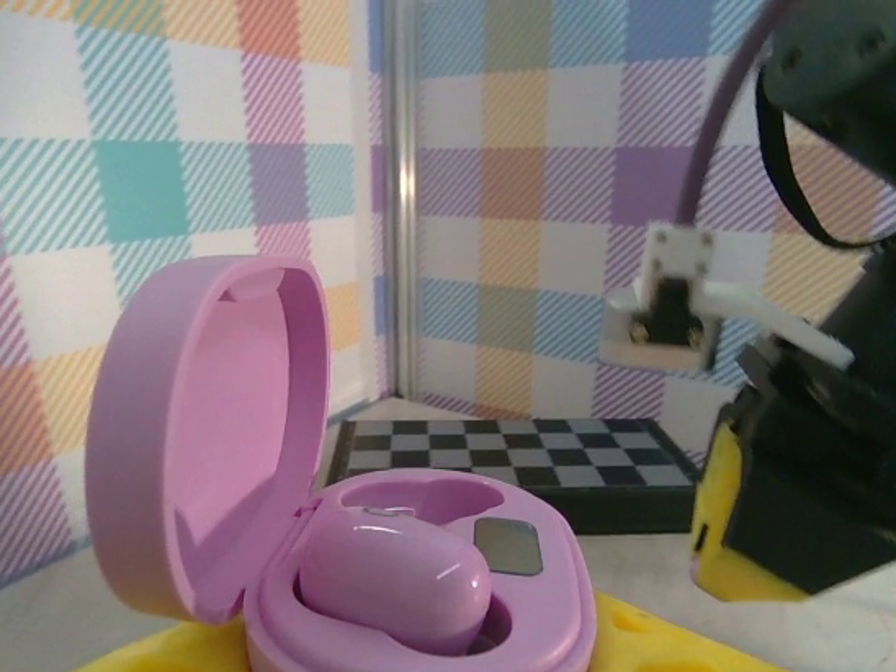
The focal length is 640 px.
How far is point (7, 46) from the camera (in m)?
0.480
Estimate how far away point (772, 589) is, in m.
0.229
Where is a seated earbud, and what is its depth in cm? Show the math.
Pixel: (385, 571)
Opposite edges: (307, 541), (486, 609)
Size in pixels = √((486 − 307)² + (609 − 541)²) = 191 px
Real size ≈ 2.0 cm
Distance from the camera = focal length × real size / size in pixels = 640 × 2.0 / 191 = 6.7 cm
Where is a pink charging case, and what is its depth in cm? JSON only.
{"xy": [210, 399], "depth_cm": 7.8}
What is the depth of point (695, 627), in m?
0.467
